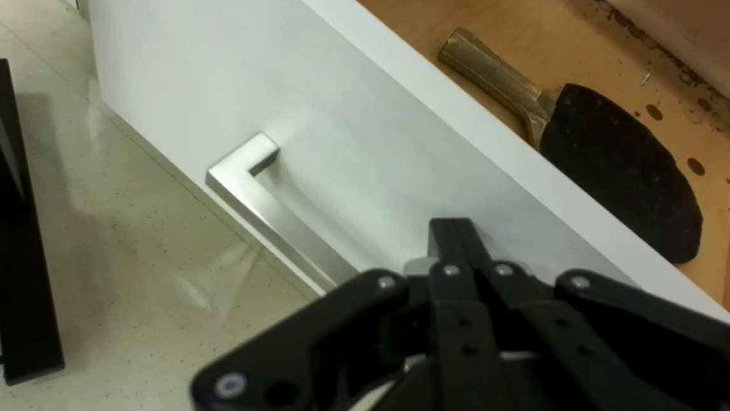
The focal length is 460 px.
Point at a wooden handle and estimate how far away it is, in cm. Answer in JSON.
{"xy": [497, 77], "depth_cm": 36.4}
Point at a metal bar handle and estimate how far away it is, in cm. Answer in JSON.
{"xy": [285, 222], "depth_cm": 19.1}
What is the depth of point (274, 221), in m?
0.190
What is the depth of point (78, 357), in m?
0.782
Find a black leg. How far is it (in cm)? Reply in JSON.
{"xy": [19, 274], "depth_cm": 76.1}
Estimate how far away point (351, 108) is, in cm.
16.9
